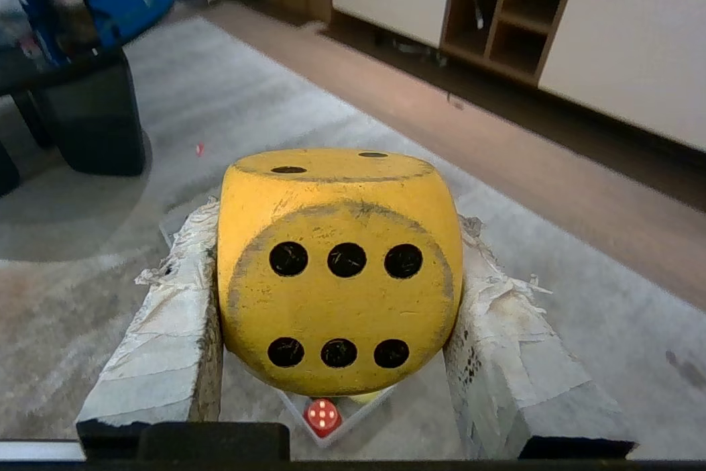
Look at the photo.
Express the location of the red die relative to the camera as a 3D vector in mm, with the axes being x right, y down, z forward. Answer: (48, 264, 676)
